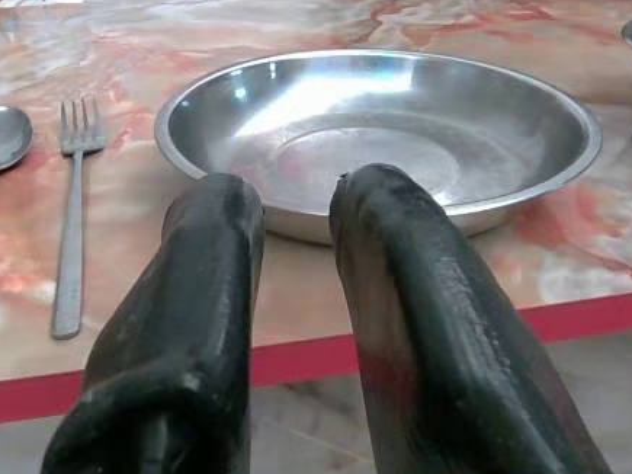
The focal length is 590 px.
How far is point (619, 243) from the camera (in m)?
0.226
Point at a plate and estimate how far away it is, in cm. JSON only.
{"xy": [378, 131], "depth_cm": 30.2}
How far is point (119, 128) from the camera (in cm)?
32.7
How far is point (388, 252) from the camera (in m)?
0.074
